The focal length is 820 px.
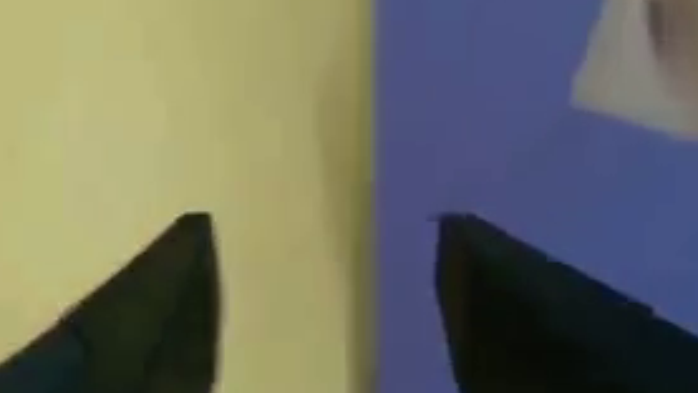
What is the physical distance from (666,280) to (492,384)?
229mm

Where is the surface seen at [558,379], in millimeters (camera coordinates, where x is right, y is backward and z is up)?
(18, -77, -16)

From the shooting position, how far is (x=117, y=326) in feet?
0.23

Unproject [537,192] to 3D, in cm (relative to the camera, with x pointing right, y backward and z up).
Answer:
(6.7, -30.5, 0.2)

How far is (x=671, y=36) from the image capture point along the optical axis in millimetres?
324

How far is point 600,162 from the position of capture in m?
0.31

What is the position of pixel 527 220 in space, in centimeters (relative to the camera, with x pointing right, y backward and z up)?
(6.3, -30.2, -0.8)

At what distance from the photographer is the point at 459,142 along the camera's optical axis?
1.007 feet

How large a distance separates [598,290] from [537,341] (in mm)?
10

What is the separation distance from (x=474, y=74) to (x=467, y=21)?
0.073ft

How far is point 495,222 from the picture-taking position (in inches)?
11.86

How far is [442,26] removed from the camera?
318 mm

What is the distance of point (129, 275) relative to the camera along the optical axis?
8.2cm

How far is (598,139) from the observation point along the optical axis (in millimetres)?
311

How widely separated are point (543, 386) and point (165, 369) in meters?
0.04

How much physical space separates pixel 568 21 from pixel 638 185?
0.07 m

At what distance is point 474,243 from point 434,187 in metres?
0.21

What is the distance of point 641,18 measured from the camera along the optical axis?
325mm
